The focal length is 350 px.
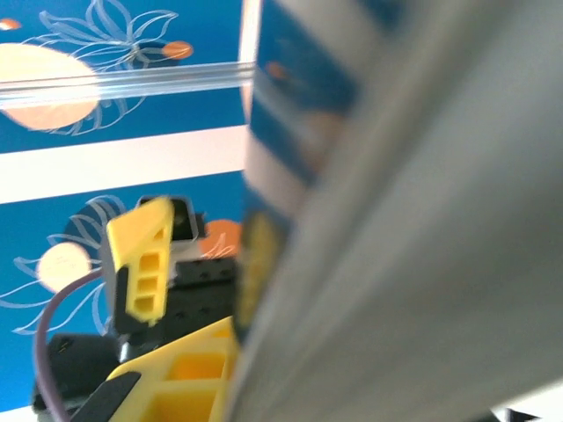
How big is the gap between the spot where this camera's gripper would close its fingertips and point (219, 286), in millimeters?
163

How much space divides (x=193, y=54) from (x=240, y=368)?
30.85 inches

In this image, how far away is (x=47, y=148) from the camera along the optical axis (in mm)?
735

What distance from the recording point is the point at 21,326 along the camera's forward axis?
0.686 metres

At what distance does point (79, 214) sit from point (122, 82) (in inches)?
11.99

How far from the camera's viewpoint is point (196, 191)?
778 mm

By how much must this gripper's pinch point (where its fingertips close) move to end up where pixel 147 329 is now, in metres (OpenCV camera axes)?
(-0.071, 0.029, 0.087)

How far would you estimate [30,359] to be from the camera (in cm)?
68.2

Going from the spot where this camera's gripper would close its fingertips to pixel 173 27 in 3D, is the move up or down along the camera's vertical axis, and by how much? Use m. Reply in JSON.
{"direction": "up", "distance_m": 0.378}

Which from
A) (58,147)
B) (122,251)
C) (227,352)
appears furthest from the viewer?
(58,147)

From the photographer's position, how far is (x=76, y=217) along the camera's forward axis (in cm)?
72.7

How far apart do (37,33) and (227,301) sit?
634 millimetres

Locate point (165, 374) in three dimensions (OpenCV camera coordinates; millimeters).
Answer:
(-21, 30, 63)

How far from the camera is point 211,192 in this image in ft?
2.568

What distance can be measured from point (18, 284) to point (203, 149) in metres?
0.471

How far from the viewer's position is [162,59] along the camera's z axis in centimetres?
73.5

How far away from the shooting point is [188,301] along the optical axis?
0.746 feet

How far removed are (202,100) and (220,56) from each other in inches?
4.23

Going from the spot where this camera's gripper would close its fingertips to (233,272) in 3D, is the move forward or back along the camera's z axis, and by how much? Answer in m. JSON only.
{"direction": "forward", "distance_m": 0.170}

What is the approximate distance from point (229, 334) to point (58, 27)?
714 millimetres

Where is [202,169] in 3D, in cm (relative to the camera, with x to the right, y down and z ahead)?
(-17.3, -9.2, 78.7)

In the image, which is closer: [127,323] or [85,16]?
[127,323]

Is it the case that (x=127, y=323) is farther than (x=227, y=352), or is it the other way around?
(x=127, y=323)

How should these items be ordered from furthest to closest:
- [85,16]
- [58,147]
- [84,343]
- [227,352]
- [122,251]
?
[58,147]
[85,16]
[84,343]
[122,251]
[227,352]

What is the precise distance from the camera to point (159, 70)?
76.9 centimetres

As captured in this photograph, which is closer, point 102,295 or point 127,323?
point 127,323

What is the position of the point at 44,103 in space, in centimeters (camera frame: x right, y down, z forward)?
(-51.1, -23.2, 74.4)
